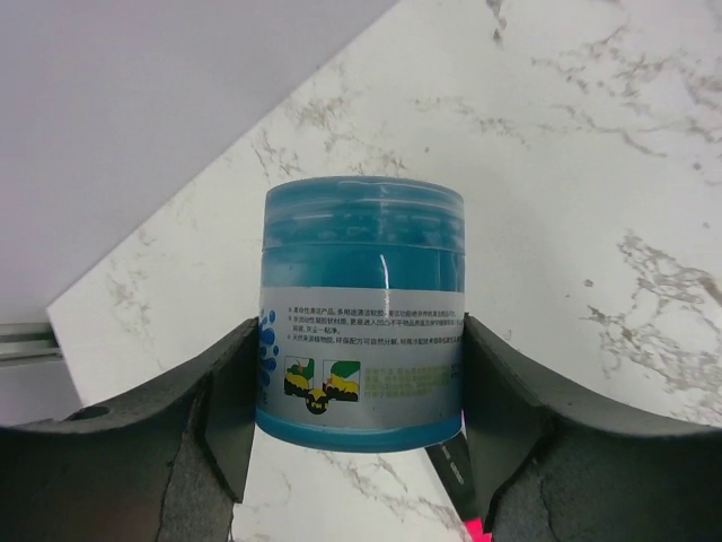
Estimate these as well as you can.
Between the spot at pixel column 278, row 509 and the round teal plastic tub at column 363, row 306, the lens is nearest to the round teal plastic tub at column 363, row 306.
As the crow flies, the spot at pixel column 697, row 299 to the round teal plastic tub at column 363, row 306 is 22.1 cm.
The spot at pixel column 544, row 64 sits 27.3 cm from the camera.
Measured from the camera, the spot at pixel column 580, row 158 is 26.3 cm away.
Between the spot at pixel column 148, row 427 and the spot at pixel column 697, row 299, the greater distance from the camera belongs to the spot at pixel column 697, row 299.
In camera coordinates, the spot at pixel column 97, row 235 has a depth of 36.2 cm.
